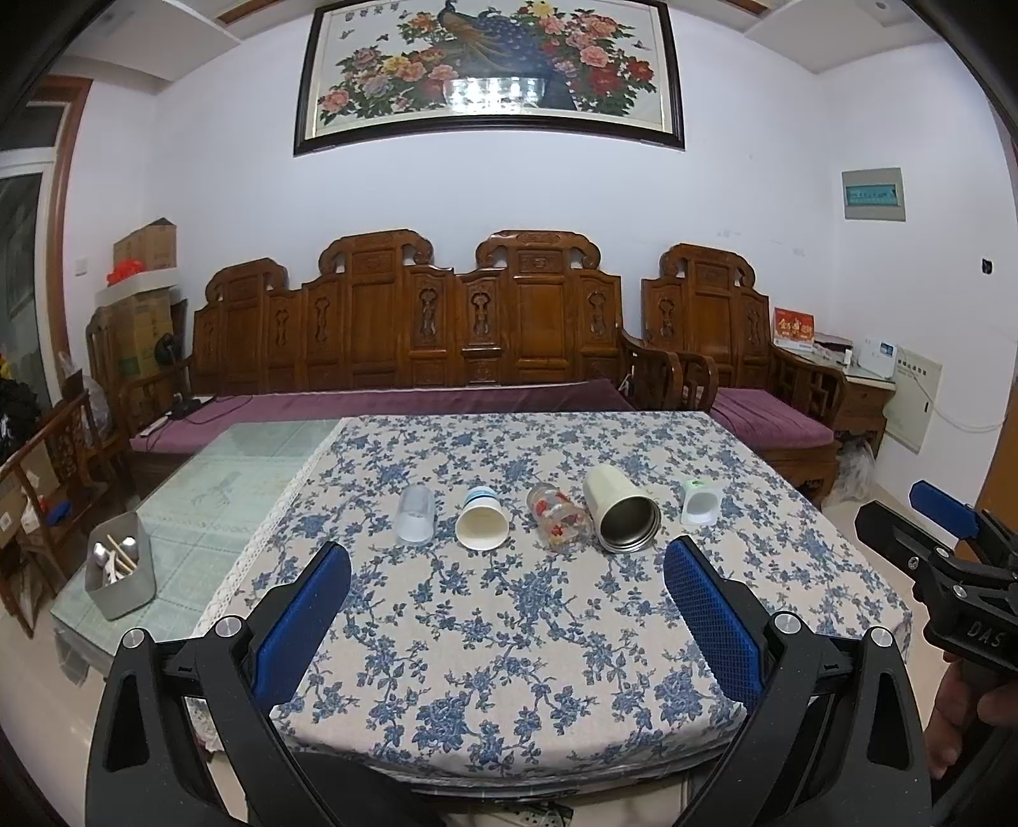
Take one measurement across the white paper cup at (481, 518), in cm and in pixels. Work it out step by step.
True size ≈ 6.9 cm
Edges: (460, 511), (508, 528)
Size in pixels = √((508 − 460)² + (528 − 511)²) = 51 px
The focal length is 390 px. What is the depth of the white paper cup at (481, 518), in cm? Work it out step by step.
Depth = focal length × true size / size in pixels = 390 × 6.9 / 51 = 52.8 cm
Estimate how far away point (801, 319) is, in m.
1.544
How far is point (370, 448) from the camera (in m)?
0.815
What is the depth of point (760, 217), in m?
1.445
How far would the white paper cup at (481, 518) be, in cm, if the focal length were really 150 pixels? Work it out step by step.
Depth = focal length × true size / size in pixels = 150 × 6.9 / 51 = 20.3 cm
